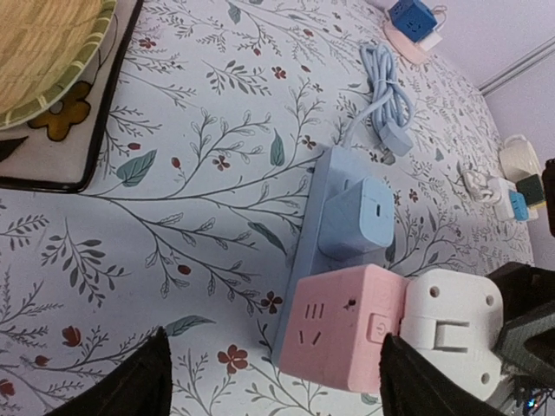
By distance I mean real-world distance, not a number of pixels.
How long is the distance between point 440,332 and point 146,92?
0.238 m

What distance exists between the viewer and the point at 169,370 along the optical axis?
0.091 meters

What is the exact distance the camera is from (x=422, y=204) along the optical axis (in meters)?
0.315

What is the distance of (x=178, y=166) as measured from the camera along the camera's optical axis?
191mm

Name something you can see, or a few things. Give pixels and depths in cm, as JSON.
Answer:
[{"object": "pink socket cube", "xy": [329, 339], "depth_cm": 12.5}, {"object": "power symbol", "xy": [379, 328], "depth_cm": 11.7}]

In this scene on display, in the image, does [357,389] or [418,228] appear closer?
[357,389]

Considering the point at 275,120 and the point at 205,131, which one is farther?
the point at 275,120

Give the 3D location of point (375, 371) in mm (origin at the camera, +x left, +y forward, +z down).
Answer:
(-44, 109, 72)

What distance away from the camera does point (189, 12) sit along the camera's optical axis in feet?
0.799

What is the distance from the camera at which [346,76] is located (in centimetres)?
32.5

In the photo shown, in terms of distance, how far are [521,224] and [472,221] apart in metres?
0.322

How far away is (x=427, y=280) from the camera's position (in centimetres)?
12.3

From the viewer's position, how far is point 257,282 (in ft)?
0.628

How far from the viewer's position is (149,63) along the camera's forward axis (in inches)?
8.05

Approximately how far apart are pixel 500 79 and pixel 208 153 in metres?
0.932

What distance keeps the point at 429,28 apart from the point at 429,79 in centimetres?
10.7

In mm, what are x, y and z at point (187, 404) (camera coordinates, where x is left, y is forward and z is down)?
(52, 143, 119)

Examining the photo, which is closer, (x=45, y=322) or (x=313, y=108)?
(x=45, y=322)
